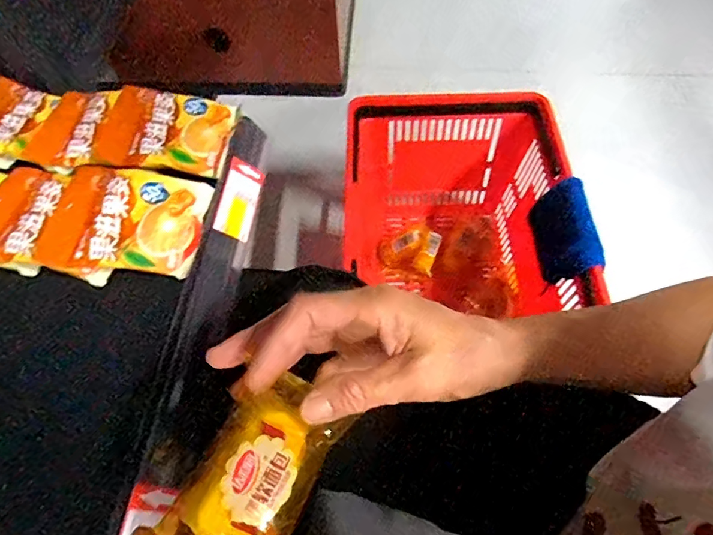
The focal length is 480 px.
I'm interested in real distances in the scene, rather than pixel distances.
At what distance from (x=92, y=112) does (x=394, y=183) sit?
1.724 ft

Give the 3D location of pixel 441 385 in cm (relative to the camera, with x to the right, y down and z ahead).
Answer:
(4.7, 6.4, 26.1)

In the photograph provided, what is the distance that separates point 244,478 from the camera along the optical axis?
242 mm

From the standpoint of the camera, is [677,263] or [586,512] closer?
[586,512]

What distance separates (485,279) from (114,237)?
2.099 feet

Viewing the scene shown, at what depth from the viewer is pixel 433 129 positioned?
80.5 centimetres

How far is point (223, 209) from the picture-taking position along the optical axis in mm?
471

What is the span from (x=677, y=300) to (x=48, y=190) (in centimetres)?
53.2

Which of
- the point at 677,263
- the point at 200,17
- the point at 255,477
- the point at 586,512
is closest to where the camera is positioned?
the point at 255,477

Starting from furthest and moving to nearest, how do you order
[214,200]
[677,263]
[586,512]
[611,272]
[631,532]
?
1. [611,272]
2. [677,263]
3. [214,200]
4. [586,512]
5. [631,532]

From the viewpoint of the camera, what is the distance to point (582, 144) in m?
1.211

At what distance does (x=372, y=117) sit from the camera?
782mm

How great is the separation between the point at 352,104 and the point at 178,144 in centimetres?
36.1

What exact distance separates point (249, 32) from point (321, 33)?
0.150m

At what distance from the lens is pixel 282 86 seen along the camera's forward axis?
3.605 ft

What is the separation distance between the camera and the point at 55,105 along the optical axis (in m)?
0.507

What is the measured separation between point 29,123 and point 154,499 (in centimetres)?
39.6

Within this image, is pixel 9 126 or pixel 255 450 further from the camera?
pixel 9 126

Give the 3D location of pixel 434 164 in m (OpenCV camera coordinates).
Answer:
(0.141, -0.186, 0.864)

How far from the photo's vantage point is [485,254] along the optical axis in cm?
87.8

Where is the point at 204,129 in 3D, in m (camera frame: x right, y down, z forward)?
(-0.156, -0.141, 0.492)

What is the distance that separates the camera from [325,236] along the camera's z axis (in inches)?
37.60
